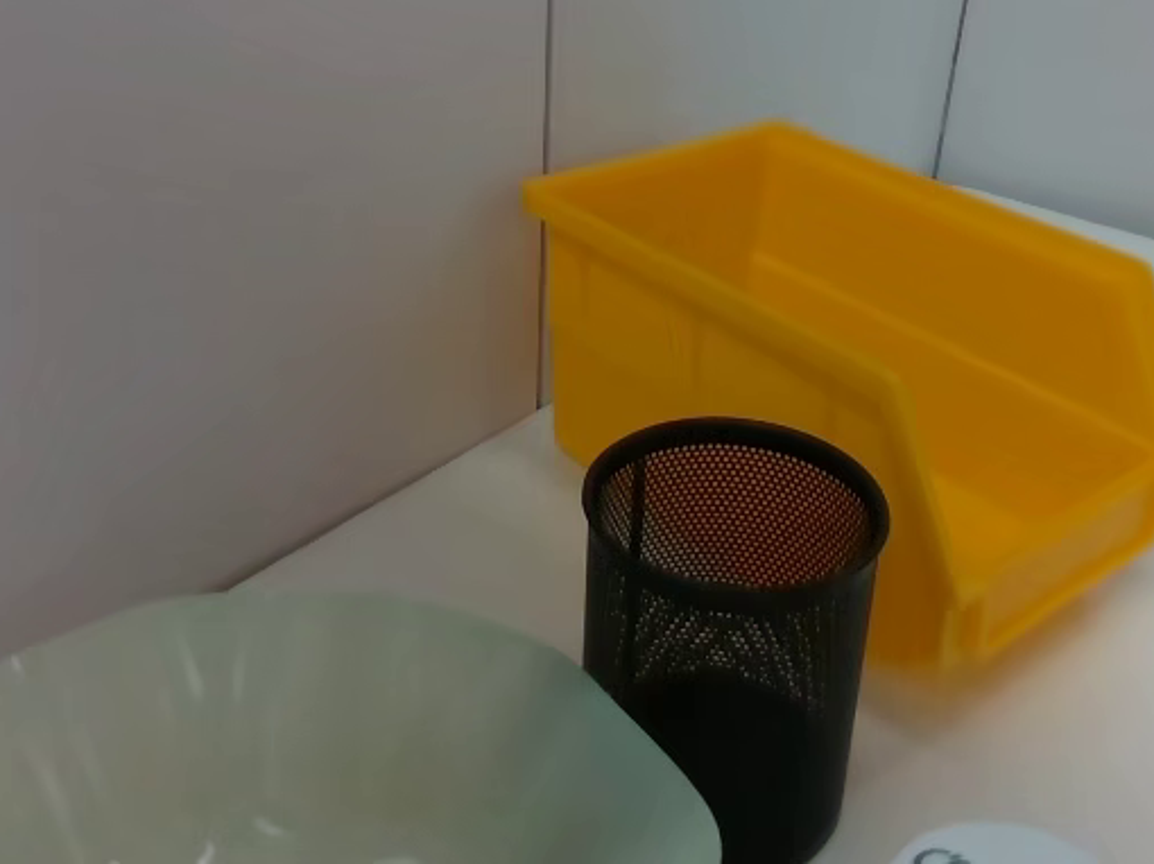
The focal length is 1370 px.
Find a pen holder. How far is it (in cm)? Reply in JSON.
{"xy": [731, 650], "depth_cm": 34.9}
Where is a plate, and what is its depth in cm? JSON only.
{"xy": [279, 729], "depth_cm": 38.7}
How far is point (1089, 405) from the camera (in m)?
0.507
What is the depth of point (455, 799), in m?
0.382
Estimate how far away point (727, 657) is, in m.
0.350
